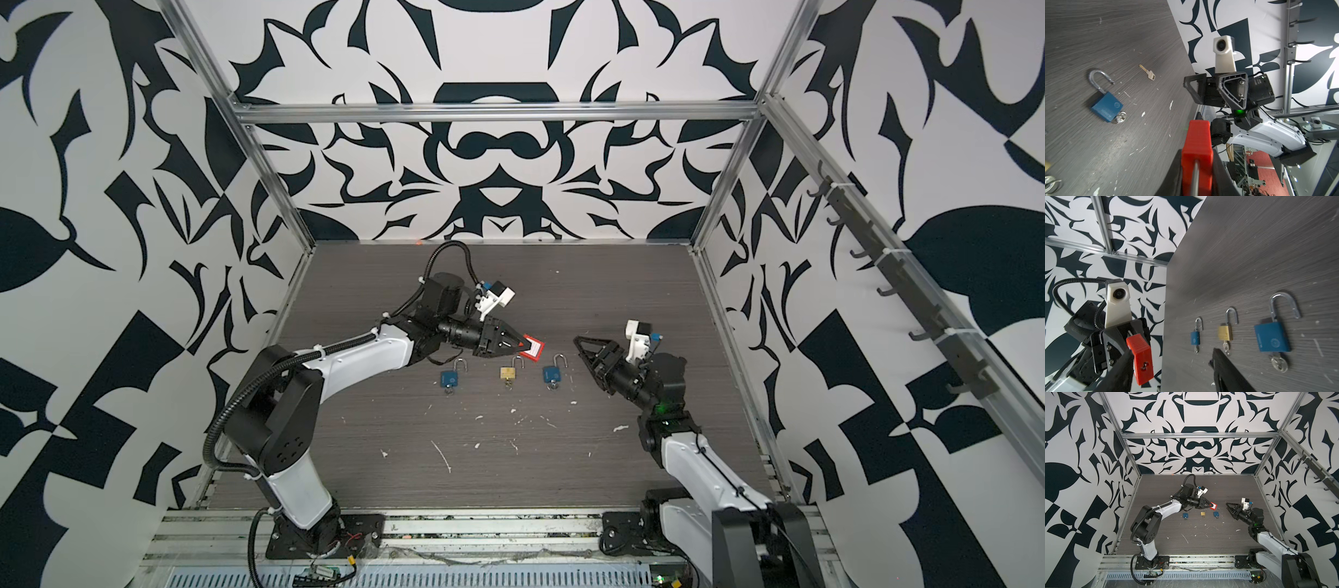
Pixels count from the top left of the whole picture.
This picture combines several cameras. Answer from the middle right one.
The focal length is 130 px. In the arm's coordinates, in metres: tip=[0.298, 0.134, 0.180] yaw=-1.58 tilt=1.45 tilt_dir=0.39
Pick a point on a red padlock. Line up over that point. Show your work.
Red padlock: at (1140, 356)
Where the gripper would land: (1327, 365)
Gap right in the picture ~ -0.070 m
Gap up in the picture ~ 0.012 m
Picture right, in the arm's axes = (cos(yaw), sin(yaw)) = (cos(-1.58), sin(-1.58)) = (-0.009, -1.000)
Picture up, in the arm's axes = (-sin(yaw), cos(yaw)) = (1.000, -0.009)
Move = gap right * picture right + gap up * picture up = -0.070 * (-0.009, -1.000) + 0.012 * (1.000, -0.009) = (0.013, 0.070) m
Target = tip + move = (0.298, 0.134) + (0.013, 0.070) = (0.311, 0.204) m
Distance to move = sqrt(0.013**2 + 0.070**2) = 0.071 m
Lined up already (within 0.02 m)? 0.071 >= 0.02, so no
